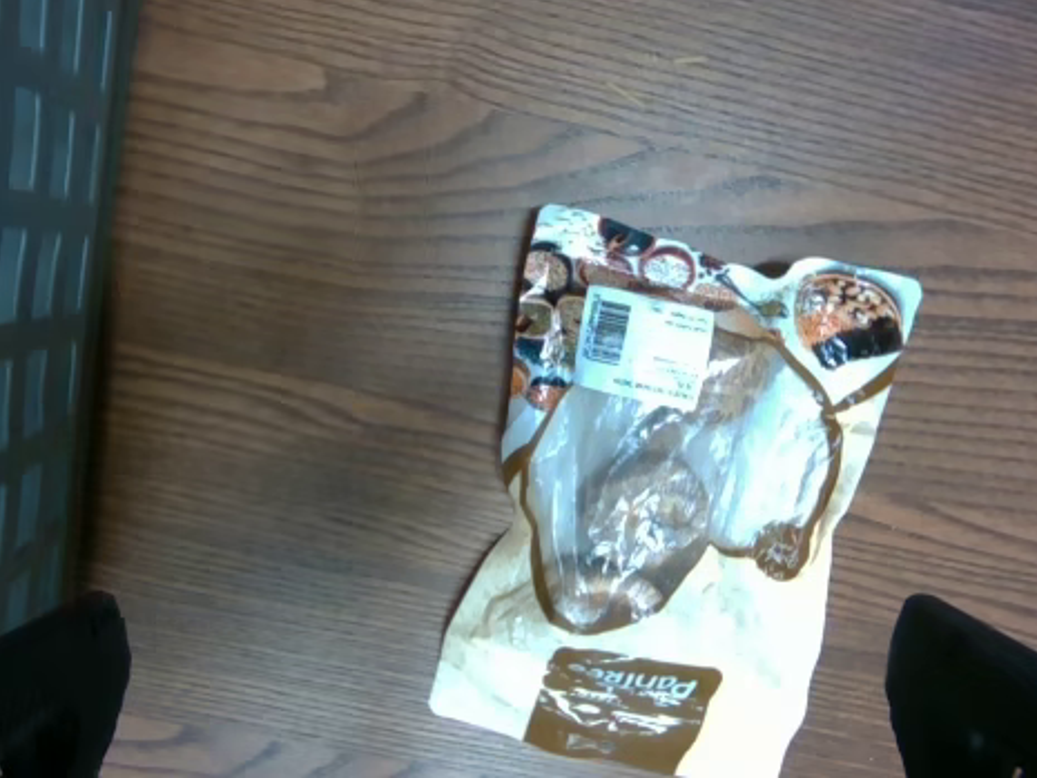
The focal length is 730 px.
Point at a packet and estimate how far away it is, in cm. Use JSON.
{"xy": [701, 380], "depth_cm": 28.3}
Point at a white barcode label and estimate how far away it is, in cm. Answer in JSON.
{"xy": [645, 335], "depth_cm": 28.3}
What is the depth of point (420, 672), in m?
0.319
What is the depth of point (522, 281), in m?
0.291
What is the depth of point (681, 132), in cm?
29.2
